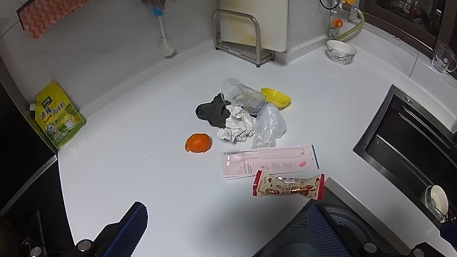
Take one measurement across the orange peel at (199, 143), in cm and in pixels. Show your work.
Actual size ≈ 5.3 cm
Edges: (185, 143), (212, 143)
Size in the image = 212 − 185 = 27 px
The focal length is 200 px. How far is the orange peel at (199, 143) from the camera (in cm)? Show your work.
Distance from the camera = focal length × actual size / size in the image = 200 × 5.3 / 27 = 39.3 cm
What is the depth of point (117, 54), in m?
0.48
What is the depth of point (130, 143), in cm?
43.2
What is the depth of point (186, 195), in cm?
34.4
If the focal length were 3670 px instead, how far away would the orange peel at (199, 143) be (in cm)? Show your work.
Distance from the camera = focal length × actual size / size in the image = 3670 × 5.3 / 27 = 720.4 cm
